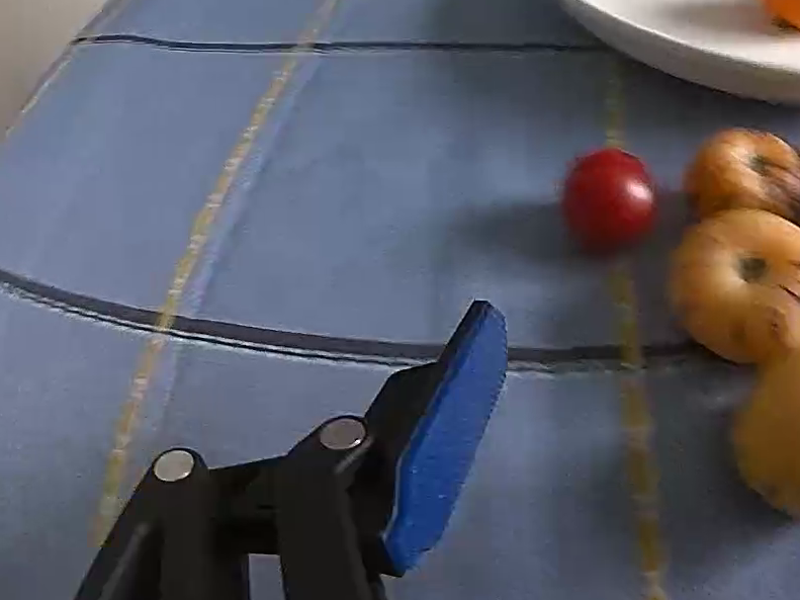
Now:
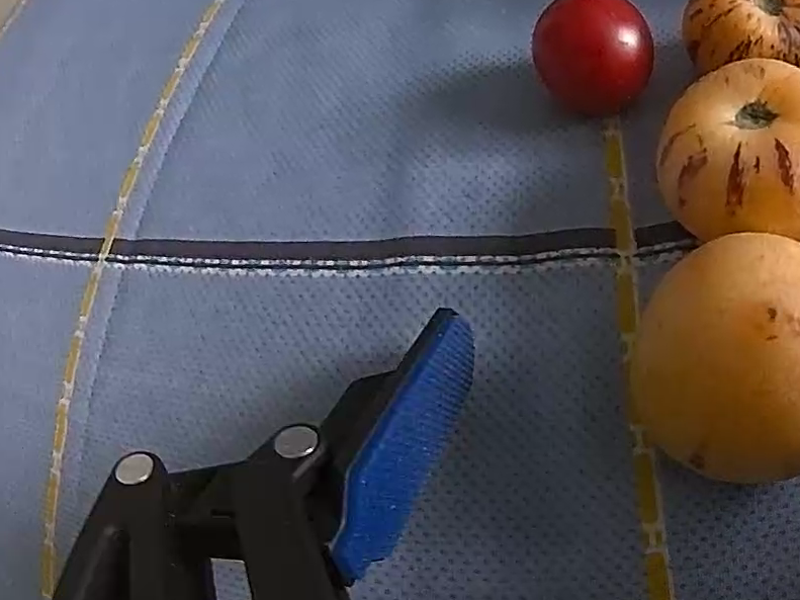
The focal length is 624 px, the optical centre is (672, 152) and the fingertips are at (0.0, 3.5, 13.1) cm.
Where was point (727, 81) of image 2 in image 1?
[723, 229]
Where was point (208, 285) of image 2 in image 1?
[271, 368]
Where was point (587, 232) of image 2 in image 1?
[604, 348]
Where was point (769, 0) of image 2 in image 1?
[756, 161]
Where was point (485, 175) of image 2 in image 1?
[519, 297]
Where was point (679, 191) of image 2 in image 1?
[683, 319]
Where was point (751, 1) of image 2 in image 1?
[742, 161]
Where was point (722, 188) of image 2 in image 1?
[723, 321]
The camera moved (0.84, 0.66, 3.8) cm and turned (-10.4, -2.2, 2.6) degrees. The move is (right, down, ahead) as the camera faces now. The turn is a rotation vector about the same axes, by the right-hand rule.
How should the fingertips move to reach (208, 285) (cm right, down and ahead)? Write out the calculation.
In image 1: (271, 368)
Lens distortion: too large to triangulate
Depth by eye: about 12.5 cm
Right of the camera: about -11.9 cm
Down from the camera: about 3.4 cm
From the fingertips = (right, down, depth) - fingertips = (-11.9, 3.4, 12.5) - (0.0, 3.5, 13.1) = (-11.9, -0.1, -0.6) cm
Would the fingertips close on that exact spot? no
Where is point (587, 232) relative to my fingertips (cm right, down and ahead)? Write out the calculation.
In image 1: (604, 348)
Lens distortion: small
With the camera's turn undone = (604, 348) rotated by (10.4, 2.2, -2.6) degrees = (636, 231)
Shift in x = 636 - 587 = 49 px
Pixels from centre = 636 - 672 = -36 px
Depth = (focal length * move right - pixels from centre * move ahead) / shift = (624 * 0.84 - (-36) * 3.8) / 49 = (524.16 - (-136.8)) / 49 = 660.96 / 49 = 13.5 cm
Right of the camera = (x - centre x) * depth / focal length = (587 - 672) * 13.5 / 624 = -1.8 cm
Down from the camera = (y - centre y) * depth / focal length = (232 - 152) * 13.5 / 624 = 1.7 cm
From the fingertips = (right, down, depth) - fingertips = (-1.8, 1.7, 13.5) - (0.0, 3.5, 13.1) = (-1.8, -1.8, 0.4) cm
Would the fingertips close on that exact spot? maybe
